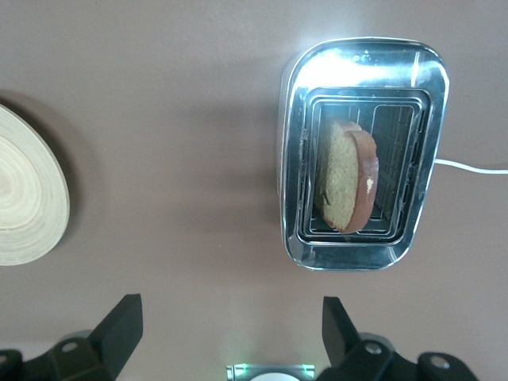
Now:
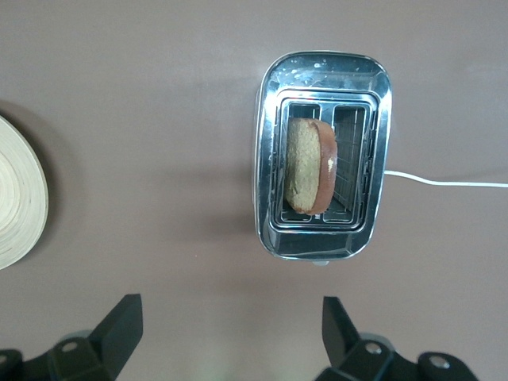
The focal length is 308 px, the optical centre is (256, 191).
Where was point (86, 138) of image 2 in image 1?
[101, 129]
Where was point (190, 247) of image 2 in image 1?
[213, 237]
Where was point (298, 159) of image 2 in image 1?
[331, 167]
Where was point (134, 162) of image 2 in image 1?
[151, 153]
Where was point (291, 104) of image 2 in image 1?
[324, 104]
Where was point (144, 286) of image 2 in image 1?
[169, 273]
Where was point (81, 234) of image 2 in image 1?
[104, 225]
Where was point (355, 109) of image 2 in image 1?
[401, 107]
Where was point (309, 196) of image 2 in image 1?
[342, 214]
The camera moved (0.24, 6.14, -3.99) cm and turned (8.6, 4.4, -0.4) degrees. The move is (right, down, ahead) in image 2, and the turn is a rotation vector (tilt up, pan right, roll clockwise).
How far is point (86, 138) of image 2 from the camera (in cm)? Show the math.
Same point in image 1: (101, 129)
Lens distortion: small
Without the rotation = (101, 129) rotated by (-8.6, -4.4, 0.4) degrees = (74, 173)
Parallax in y = 173 − 138 = 35 px
Pixels from centre = 173 − 191 = -18 px
Depth = (focal length × move down − pixels from centre × move ahead) / parallax = (308 × 6.14 − (-18) × (-3.99)) / 35 = (1891.12 − 71.82) / 35 = 1819.3 / 35 = 52.0 cm
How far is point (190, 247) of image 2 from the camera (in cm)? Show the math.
Same point in image 1: (213, 237)
Lens distortion: small
Without the rotation = (213, 237) rotated by (-8.6, -4.4, 0.4) degrees = (186, 286)
Parallax in y = 286 − 247 = 39 px
Pixels from centre = 286 − 191 = 95 px
Depth = (focal length × move down − pixels from centre × move ahead) / parallax = (308 × 6.14 − 95 × (-3.99)) / 39 = (1891.12 − (-379.05)) / 39 = 2270.17 / 39 = 58.2 cm
